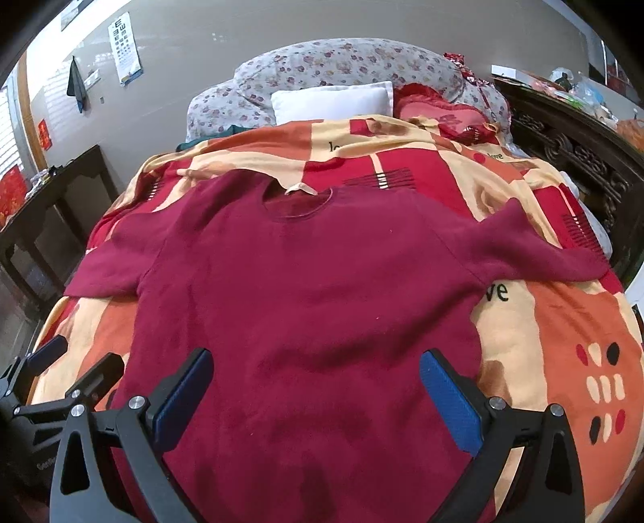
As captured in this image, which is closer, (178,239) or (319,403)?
(319,403)

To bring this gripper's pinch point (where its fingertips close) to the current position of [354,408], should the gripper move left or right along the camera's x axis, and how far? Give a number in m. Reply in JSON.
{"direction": "right", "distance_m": 0.025}

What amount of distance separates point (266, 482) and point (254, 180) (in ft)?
1.126

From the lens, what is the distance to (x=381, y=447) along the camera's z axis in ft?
0.438

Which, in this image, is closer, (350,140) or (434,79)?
(350,140)

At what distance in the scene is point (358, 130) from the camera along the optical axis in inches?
16.91

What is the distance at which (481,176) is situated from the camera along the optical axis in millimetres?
353

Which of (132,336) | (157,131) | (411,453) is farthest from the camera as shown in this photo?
(157,131)

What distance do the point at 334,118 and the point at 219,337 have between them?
0.694 metres

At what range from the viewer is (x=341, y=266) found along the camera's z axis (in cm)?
22.5

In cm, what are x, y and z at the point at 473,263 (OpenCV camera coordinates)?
(13.5, -1.2, 18.5)

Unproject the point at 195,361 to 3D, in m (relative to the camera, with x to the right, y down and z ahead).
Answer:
(-0.050, 0.035, 0.089)

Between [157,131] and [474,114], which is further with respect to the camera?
[157,131]

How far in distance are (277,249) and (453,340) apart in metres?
0.187

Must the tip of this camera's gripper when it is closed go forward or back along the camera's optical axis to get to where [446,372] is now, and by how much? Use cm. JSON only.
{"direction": "back", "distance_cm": 4.6}

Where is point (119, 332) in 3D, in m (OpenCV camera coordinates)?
(-0.247, 0.069, 0.229)

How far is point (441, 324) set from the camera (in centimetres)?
18.0

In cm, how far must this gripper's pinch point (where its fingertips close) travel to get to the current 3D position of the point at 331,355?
6.0

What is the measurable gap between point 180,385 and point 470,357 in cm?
18.8

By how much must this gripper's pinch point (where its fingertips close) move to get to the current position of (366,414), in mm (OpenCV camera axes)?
(33, 59, 22)

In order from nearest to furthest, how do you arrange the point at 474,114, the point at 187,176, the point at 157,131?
the point at 187,176, the point at 474,114, the point at 157,131

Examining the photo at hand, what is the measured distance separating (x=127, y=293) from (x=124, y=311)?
23 millimetres

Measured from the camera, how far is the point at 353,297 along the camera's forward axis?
209mm

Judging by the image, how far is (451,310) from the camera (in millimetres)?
181

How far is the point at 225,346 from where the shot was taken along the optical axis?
20.6cm

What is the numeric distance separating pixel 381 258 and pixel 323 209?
9.8cm

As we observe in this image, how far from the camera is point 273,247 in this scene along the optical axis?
10.04 inches
